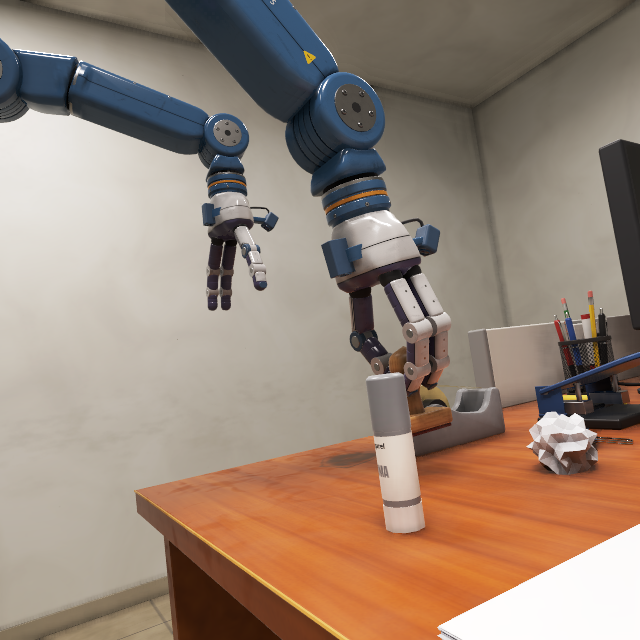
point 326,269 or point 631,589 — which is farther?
point 326,269

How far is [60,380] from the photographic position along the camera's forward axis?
6.592 ft

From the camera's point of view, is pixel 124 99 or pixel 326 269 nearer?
pixel 124 99

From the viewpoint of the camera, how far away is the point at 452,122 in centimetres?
351.7

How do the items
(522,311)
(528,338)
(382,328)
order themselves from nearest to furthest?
(528,338), (382,328), (522,311)

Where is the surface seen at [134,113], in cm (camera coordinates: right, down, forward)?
(-26.1, -29.0, 69.5)

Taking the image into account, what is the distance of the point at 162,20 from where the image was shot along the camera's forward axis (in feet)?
7.787

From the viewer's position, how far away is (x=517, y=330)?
87.5 centimetres

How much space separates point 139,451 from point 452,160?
273.4cm

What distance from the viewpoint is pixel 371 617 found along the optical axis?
208 millimetres

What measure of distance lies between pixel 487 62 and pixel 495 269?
1.334 metres

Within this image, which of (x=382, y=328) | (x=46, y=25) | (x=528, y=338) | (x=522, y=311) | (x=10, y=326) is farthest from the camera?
(x=522, y=311)

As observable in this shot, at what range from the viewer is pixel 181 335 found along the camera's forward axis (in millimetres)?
2291

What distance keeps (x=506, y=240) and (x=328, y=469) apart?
329.3 cm

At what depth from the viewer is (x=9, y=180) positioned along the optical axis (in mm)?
2023

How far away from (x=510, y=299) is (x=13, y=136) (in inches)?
119.15

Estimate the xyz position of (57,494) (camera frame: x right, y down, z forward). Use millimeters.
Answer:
(-1031, 686, 1945)

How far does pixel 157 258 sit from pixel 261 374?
2.440ft

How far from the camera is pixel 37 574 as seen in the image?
1.873 m

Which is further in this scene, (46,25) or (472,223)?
(472,223)

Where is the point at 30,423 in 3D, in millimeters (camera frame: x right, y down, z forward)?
(-1131, 404, 1934)

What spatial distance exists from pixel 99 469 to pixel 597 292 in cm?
282.7

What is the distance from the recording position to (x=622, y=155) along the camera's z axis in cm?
84.6
